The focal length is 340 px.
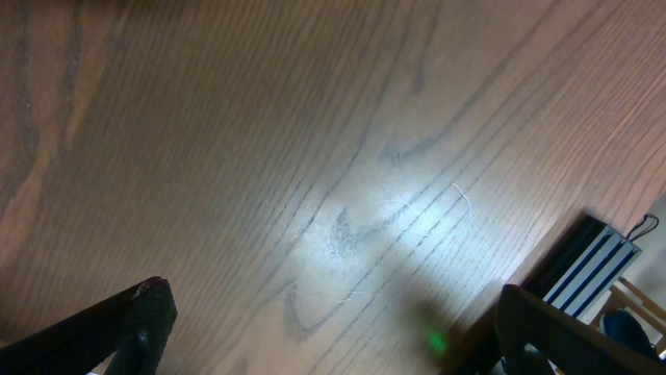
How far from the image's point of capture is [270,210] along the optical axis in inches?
9.61

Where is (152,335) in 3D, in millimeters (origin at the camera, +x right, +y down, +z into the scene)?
(-46, 39, 87)

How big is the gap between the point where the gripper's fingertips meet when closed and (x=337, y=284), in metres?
0.188

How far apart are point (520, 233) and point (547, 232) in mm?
28

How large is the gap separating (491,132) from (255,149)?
17.7 centimetres

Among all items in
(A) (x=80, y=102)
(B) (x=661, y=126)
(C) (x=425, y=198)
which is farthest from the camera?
(B) (x=661, y=126)

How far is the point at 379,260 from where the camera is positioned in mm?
276

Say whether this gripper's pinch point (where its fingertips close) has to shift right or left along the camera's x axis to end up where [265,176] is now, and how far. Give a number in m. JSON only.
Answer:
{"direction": "left", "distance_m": 0.044}

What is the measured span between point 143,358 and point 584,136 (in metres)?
0.329

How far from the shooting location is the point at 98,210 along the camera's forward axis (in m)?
0.222

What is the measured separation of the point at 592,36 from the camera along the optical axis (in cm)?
24.6

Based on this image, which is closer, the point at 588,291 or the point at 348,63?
the point at 348,63

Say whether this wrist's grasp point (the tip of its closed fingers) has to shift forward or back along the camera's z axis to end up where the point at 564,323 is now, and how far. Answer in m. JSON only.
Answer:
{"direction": "back", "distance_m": 0.026}

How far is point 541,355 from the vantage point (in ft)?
0.244

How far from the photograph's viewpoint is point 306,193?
0.245 m

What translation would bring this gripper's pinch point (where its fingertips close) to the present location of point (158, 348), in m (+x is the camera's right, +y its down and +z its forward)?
(-0.046, 0.009, -0.005)

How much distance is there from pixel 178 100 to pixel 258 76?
52 mm

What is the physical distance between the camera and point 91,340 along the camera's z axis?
0.066m

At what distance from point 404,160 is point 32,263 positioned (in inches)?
10.47

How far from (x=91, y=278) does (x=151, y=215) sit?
66 mm

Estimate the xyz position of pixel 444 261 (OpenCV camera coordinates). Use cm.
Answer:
(9.9, 6.5, 29.0)

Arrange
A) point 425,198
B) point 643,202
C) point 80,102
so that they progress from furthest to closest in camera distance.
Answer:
point 643,202
point 425,198
point 80,102

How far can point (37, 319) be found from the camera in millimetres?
239

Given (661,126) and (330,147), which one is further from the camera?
(661,126)

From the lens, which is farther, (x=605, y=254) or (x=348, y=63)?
(x=605, y=254)

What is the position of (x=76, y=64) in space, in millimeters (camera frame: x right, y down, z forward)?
(-146, -70, 192)

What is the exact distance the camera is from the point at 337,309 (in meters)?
0.285
